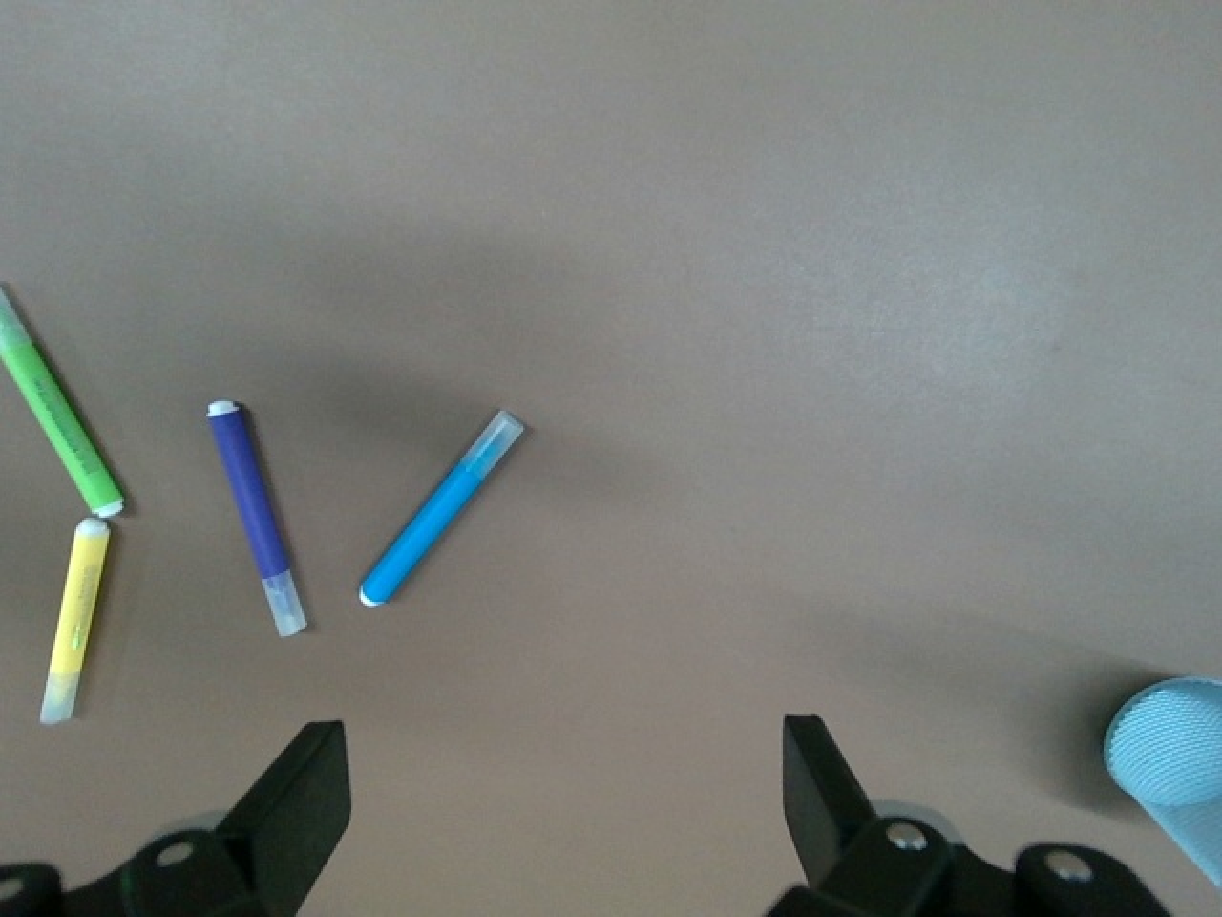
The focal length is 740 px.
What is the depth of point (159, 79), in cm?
35.0
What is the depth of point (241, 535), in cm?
40.8
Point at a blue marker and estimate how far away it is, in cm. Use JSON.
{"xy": [461, 486], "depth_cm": 38.5}
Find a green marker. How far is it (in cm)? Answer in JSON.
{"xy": [20, 352], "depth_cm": 37.7}
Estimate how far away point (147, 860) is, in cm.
10.2
